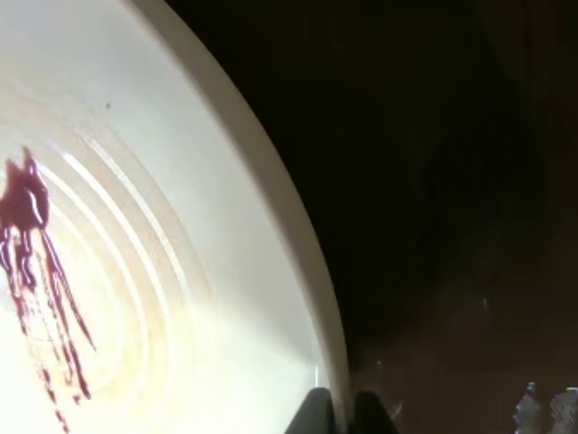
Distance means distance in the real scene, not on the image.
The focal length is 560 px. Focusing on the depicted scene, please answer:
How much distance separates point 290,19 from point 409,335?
58mm

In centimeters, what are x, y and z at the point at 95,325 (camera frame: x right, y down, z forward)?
(-4.6, 2.6, 13.9)

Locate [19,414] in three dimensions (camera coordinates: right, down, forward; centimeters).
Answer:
(-7.8, 5.7, 16.9)

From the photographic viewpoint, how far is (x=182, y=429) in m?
0.136

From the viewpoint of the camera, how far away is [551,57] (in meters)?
0.071

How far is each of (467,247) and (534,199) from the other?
1.3 centimetres

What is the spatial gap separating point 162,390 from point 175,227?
44mm

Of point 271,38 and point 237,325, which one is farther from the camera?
point 237,325

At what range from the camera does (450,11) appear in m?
0.075

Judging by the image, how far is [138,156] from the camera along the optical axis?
113 millimetres

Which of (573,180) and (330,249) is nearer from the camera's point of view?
(573,180)

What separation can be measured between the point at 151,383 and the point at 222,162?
6.2 cm

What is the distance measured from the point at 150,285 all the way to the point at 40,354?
0.051 m

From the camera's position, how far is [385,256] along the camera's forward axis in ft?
0.311

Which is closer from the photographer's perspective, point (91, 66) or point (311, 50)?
point (311, 50)

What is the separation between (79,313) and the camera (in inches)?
5.50

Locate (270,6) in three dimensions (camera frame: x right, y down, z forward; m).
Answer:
(-0.003, -0.033, 0.087)

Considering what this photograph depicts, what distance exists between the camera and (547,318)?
85 millimetres

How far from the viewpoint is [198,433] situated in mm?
134

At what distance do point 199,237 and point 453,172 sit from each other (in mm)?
53

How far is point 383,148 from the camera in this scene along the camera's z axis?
0.087 m
